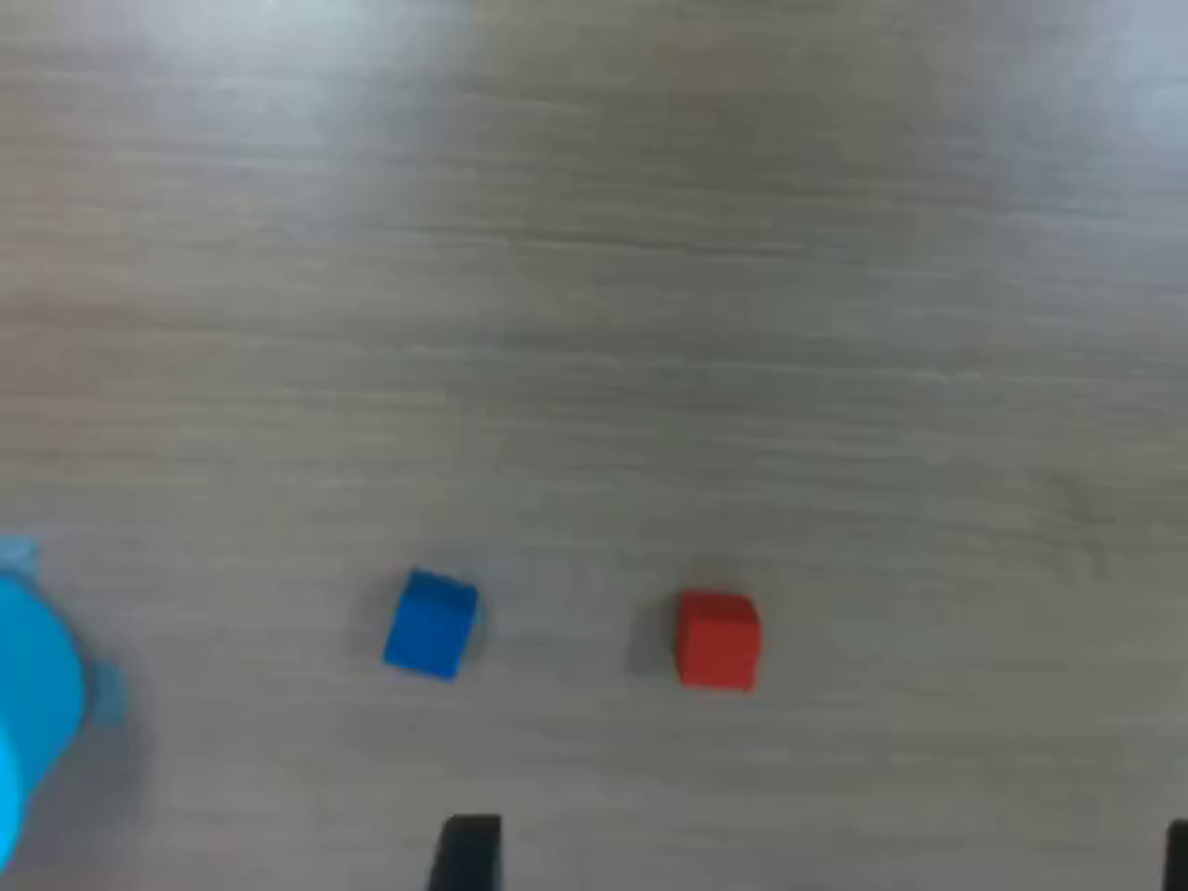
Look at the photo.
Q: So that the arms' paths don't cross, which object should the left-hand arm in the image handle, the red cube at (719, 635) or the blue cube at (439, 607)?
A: The blue cube.
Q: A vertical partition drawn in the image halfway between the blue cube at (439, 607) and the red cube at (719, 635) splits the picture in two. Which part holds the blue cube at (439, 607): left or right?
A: Left.
